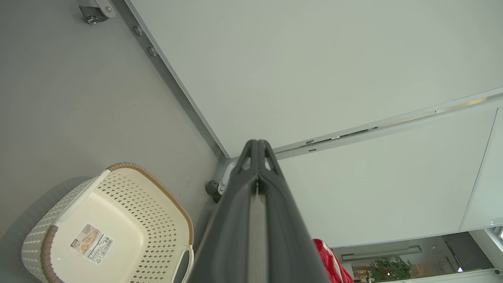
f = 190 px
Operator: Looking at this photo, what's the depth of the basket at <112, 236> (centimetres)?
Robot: around 45.8 centimetres
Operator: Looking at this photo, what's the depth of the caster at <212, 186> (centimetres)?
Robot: around 85.0 centimetres
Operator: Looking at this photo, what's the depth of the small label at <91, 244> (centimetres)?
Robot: around 41.4 centimetres
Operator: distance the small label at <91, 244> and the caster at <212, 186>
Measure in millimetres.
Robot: around 475 millimetres
